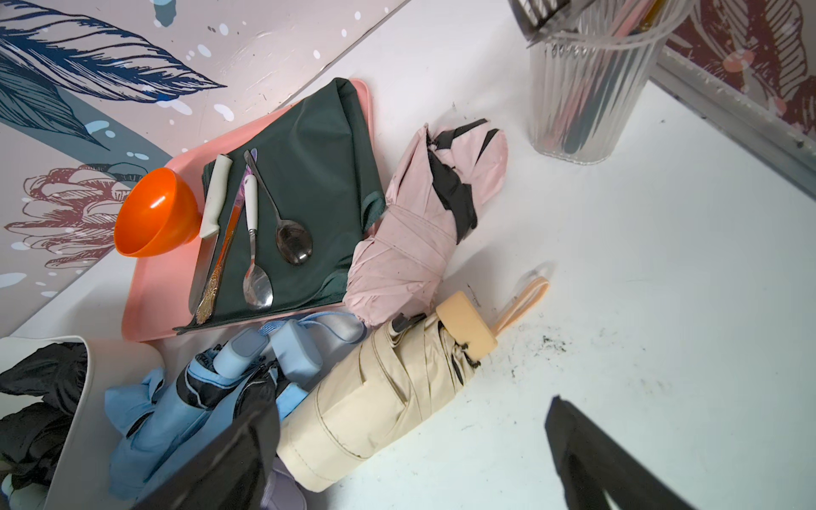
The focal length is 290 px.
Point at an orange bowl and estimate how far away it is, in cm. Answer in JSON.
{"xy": [171, 209], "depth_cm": 33.9}
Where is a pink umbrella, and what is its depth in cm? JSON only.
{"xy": [451, 168], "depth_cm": 22.4}
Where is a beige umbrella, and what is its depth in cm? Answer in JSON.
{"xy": [406, 370], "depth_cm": 19.4}
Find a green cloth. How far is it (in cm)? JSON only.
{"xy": [315, 154], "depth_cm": 33.8}
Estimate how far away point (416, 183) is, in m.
0.223
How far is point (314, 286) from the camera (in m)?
0.296
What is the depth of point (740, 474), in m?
0.163
